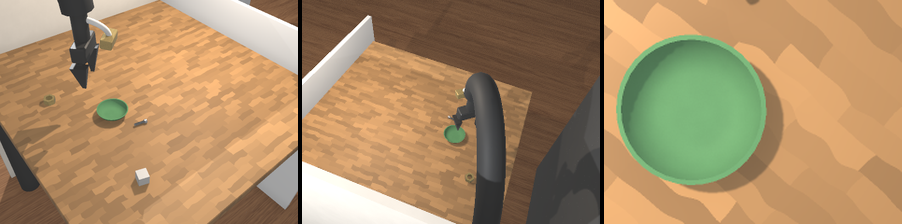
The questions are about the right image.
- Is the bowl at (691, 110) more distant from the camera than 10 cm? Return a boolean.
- True
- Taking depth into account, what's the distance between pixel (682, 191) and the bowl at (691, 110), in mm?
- distance from pixel (682, 191) to the bowl at (691, 110) is roughly 57 mm
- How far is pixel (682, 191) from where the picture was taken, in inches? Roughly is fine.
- From the viewpoint of this photo, pixel (682, 191) is 10 in away.
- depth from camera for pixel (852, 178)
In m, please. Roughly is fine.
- Pixel (852, 178) sits 0.26 m from the camera.
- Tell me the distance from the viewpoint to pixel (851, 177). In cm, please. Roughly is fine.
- In camera coordinates, pixel (851, 177) has a depth of 26 cm.
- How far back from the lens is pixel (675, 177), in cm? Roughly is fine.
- Along the camera's viewing axis, pixel (675, 177) is 23 cm out.
